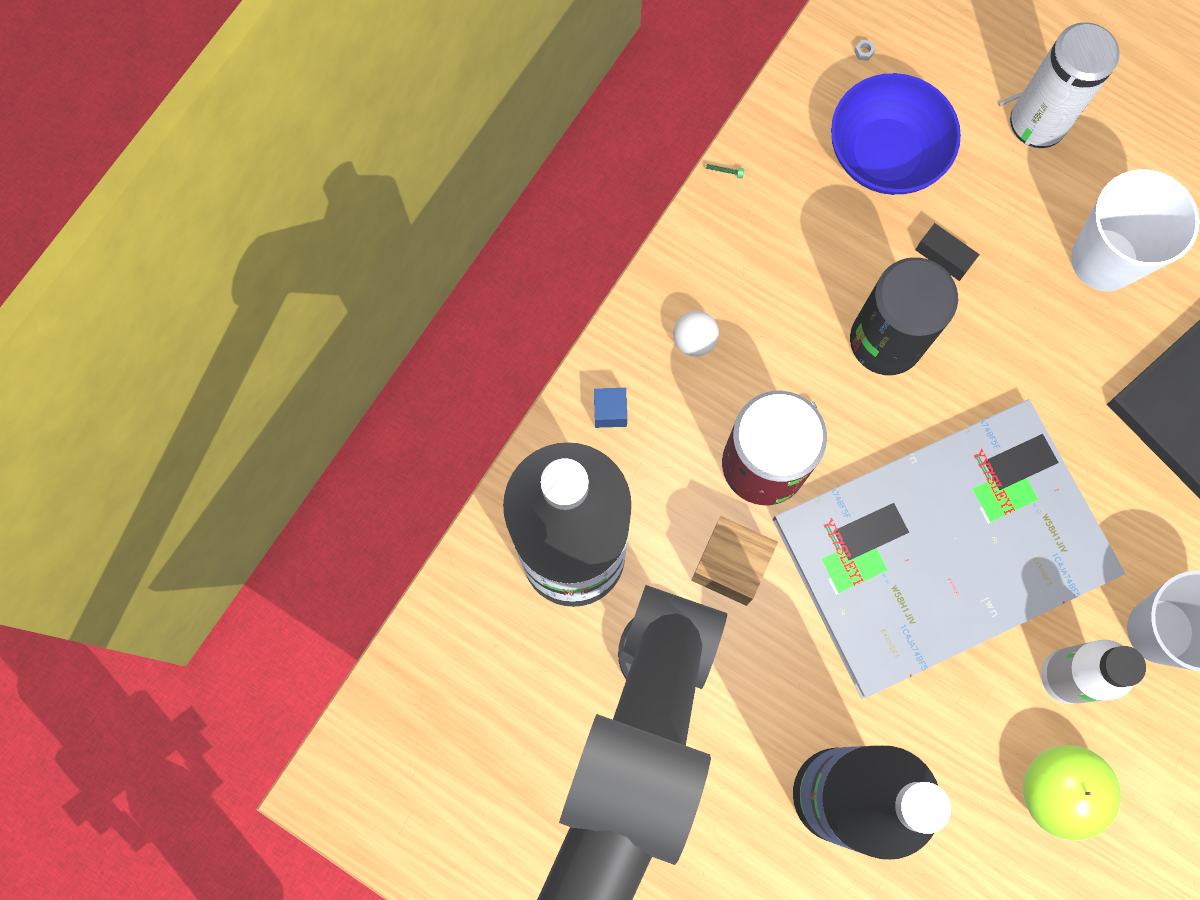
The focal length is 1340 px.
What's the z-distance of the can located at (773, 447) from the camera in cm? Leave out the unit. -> 105.5
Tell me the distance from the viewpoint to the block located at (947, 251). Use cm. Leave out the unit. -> 118.5
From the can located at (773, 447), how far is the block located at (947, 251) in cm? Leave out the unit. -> 27.6
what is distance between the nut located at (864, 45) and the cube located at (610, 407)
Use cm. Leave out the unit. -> 42.7
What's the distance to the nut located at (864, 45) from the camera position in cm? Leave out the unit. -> 125.0
